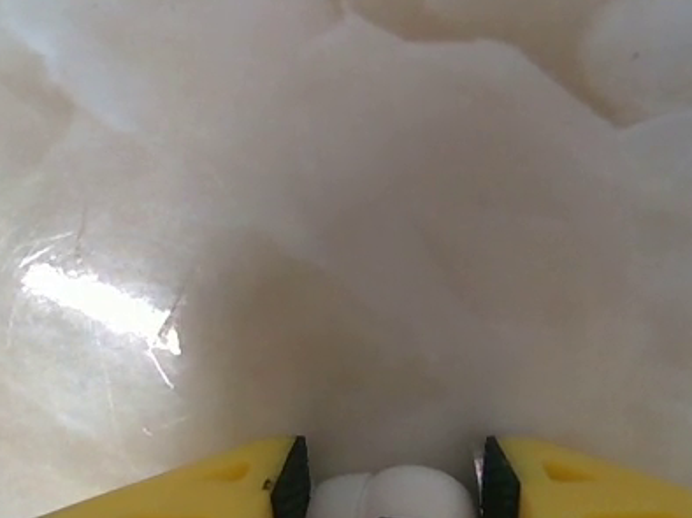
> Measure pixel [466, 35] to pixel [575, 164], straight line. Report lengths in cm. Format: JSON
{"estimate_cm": 2.0}
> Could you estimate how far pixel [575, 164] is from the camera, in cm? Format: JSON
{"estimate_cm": 7.9}
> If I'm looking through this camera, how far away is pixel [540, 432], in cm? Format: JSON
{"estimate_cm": 9.1}
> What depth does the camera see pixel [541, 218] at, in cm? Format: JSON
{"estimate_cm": 8.1}
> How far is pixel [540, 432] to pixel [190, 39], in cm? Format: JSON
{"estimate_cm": 6.6}
